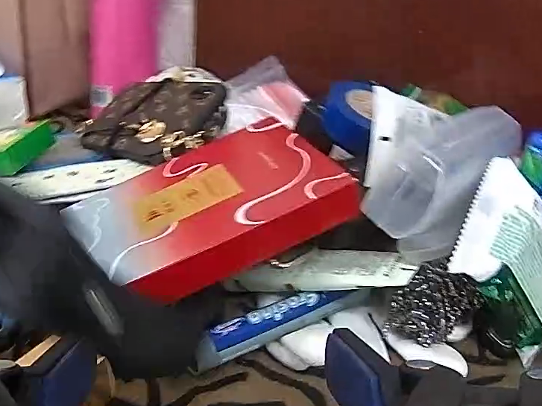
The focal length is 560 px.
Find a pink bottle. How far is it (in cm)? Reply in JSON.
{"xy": [124, 14], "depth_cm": 47.9}
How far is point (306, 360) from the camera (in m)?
0.24
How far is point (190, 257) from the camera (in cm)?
22.8
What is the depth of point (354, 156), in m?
0.33
